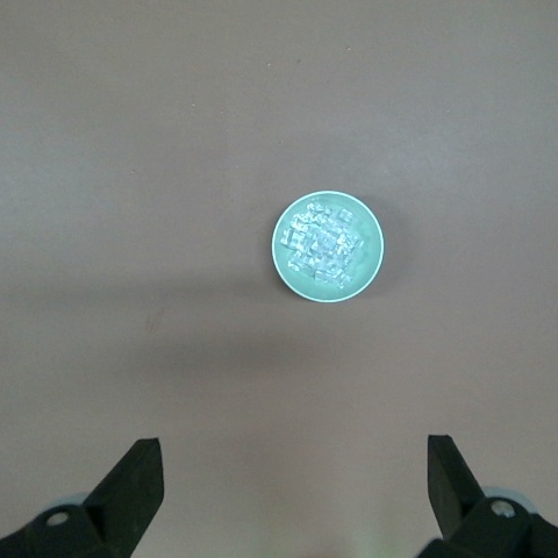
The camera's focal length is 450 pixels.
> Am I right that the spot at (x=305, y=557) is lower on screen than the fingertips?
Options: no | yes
yes
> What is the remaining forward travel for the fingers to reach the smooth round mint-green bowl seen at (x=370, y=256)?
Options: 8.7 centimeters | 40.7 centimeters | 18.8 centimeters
40.7 centimeters
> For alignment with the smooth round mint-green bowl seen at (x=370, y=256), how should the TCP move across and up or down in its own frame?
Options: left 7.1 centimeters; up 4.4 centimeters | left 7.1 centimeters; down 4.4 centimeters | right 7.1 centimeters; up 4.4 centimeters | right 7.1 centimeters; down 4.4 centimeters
right 7.1 centimeters; up 4.4 centimeters
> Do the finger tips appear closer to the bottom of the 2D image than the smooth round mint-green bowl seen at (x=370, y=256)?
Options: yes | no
yes
